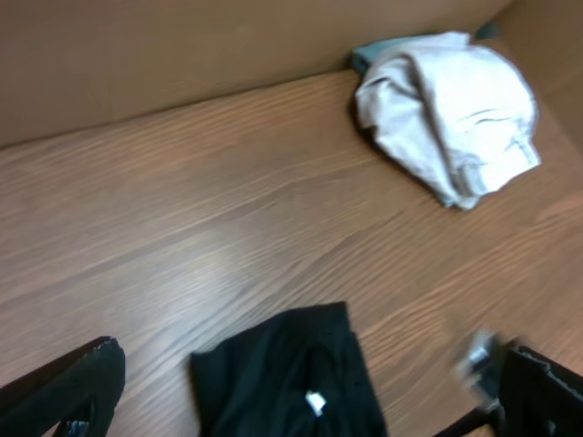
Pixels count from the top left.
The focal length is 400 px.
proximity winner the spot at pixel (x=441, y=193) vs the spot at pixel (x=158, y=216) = the spot at pixel (x=158, y=216)
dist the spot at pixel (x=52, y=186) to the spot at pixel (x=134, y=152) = 10cm
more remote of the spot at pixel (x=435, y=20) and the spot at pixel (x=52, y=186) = the spot at pixel (x=435, y=20)
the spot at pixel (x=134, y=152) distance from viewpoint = 50cm
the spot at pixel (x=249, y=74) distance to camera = 56cm
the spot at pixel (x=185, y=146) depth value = 53cm
